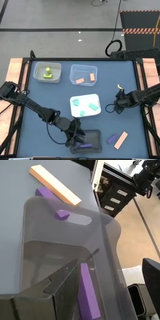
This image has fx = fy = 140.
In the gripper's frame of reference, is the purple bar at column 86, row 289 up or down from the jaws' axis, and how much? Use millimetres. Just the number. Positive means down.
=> +71
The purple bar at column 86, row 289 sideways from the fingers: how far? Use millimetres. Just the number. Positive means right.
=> -25
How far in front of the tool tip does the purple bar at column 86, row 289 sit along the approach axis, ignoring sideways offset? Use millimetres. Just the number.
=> 63
